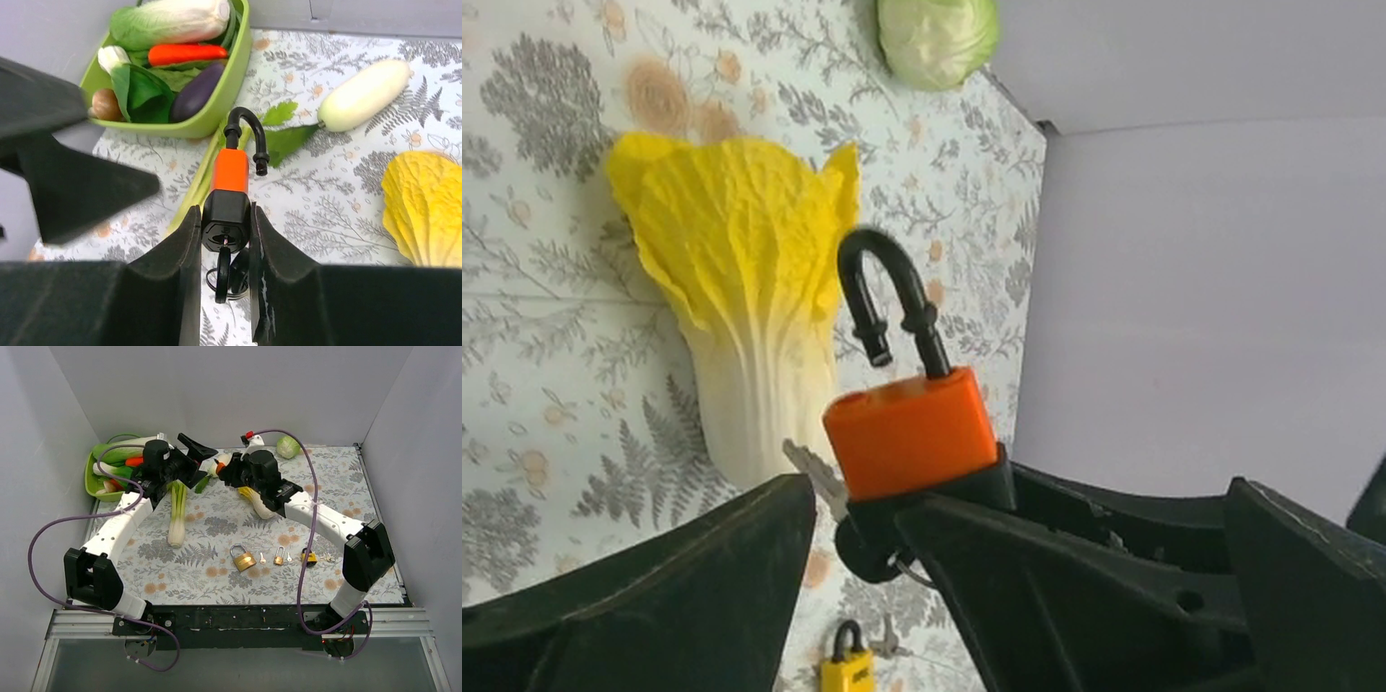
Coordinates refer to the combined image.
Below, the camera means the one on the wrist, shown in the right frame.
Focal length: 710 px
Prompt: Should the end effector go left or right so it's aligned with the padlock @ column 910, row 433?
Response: Left

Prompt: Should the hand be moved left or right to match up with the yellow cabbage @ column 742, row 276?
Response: Left

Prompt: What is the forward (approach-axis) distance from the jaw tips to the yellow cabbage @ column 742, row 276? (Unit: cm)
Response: Around 18.4 centimetres

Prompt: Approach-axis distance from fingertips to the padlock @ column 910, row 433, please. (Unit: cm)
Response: Around 3.0 centimetres

